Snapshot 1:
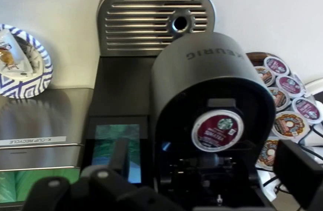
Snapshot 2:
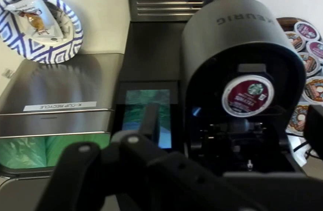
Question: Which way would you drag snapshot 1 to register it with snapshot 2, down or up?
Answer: up

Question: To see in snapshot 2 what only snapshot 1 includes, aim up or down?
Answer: up

